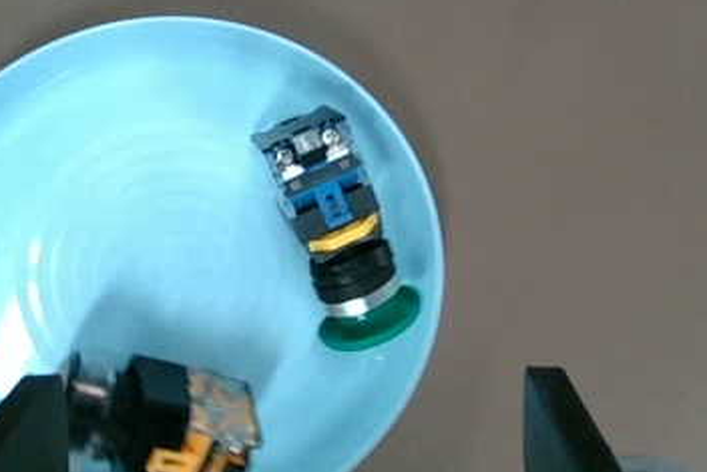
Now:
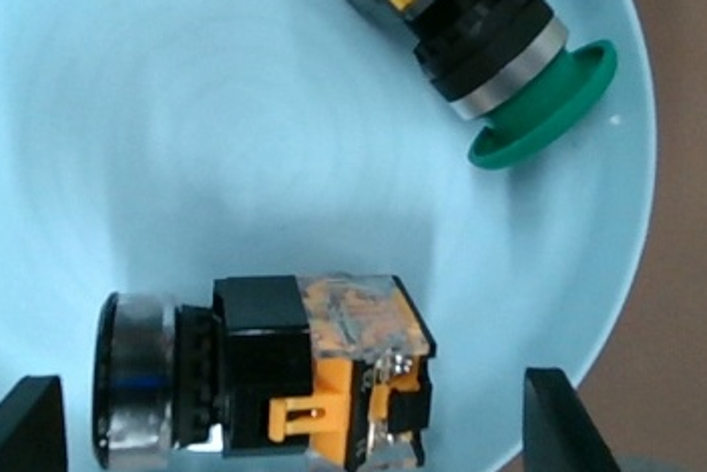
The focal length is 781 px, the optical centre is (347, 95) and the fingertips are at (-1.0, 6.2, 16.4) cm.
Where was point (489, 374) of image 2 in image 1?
[284, 459]
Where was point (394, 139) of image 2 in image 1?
[276, 298]
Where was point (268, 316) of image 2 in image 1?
[167, 394]
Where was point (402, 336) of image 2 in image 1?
[243, 430]
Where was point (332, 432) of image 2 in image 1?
out of view
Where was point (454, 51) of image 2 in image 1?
[333, 280]
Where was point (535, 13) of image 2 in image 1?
[386, 272]
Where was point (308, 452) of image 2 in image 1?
out of view
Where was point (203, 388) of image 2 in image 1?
[119, 430]
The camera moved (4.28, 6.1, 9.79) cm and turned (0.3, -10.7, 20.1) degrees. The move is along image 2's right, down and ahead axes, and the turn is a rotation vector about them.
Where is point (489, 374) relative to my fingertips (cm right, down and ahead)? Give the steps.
In image 1: (284, 459)
Lens distortion: small
With the camera's turn undone = (284, 459) rotated by (-0.3, 10.7, -20.1) degrees = (560, 444)
Parallax in x = 560 - 489 = 71 px
Pixels from centre = 560 - 347 = 213 px
Depth = (focal length * move right - pixels from centre * move ahead) / parallax = (781 * 4.28 - 213 * 9.79) / 71 = (3342.68 - 2085.27) / 71 = 1257.41 / 71 = 17.7 cm
Right of the camera = (x - centre x) * depth / focal length = (489 - 347) * 17.7 / 781 = 3.2 cm
Down from the camera = (y - centre y) * depth / focal length = (374 - 95) * 17.7 / 781 = 6.3 cm
From the fingertips = (right, down, depth) - fingertips = (3.2, 6.3, 17.7) - (-1.0, 6.2, 16.4) = (4.2, 0.1, 1.3) cm
Between the fingers? maybe
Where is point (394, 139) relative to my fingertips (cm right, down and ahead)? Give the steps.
In image 1: (276, 298)
Lens distortion: small
With the camera's turn undone = (276, 298) rotated by (-0.3, 10.7, -20.1) degrees = (495, 291)
Parallax in y = 291 - 139 = 152 px
Pixels from centre = 291 - 95 = 196 px
Depth = (focal length * move down - pixels from centre * move ahead) / parallax = (781 * 6.1 - 196 * 9.79) / 152 = (4764.1 - 1918.84) / 152 = 2845.26 / 152 = 18.7 cm
Right of the camera = (x - centre x) * depth / focal length = (394 - 347) * 18.7 / 781 = 1.1 cm
Down from the camera = (y - centre y) * depth / focal length = (139 - 95) * 18.7 / 781 = 1.1 cm
From the fingertips = (right, down, depth) - fingertips = (1.1, 1.1, 18.7) - (-1.0, 6.2, 16.4) = (2.1, -5.1, 2.3) cm
Between the fingers? no
